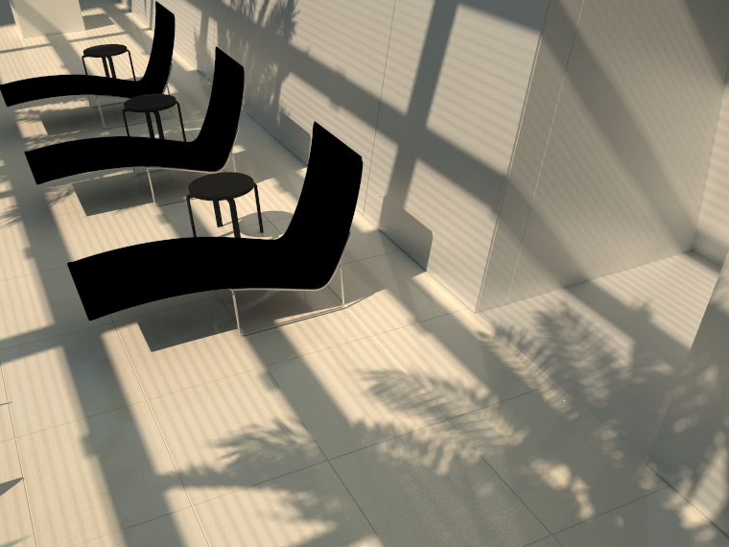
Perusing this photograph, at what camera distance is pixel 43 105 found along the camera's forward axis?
11442mm

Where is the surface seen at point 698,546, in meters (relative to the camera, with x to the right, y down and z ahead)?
(1.73, 1.40, 4.11)

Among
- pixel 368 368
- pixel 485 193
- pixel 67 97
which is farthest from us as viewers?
pixel 67 97

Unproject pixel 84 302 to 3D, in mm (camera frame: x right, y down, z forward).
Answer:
(-1895, 210, 5821)

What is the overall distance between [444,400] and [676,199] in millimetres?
2754

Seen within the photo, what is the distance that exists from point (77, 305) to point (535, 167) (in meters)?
3.66

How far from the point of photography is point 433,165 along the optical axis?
267 inches

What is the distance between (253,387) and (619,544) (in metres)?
2.61

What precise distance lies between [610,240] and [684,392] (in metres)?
2.32

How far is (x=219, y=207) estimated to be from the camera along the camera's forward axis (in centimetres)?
780

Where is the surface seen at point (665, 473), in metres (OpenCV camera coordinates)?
(1.70, 1.12, 4.55)

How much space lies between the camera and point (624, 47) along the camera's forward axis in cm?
586

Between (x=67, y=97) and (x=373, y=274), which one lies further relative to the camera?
(x=67, y=97)

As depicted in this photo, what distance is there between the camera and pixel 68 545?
4395 mm

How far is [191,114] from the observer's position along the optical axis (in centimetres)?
1083

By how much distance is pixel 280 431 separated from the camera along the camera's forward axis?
5162 millimetres

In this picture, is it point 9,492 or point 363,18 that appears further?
point 363,18

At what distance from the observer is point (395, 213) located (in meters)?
7.37

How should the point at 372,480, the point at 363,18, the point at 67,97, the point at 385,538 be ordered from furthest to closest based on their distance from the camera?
the point at 67,97
the point at 363,18
the point at 372,480
the point at 385,538

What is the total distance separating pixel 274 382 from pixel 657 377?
257 centimetres

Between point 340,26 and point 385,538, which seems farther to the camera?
point 340,26

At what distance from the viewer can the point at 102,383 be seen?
5.74 meters

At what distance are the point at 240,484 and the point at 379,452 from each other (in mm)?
838
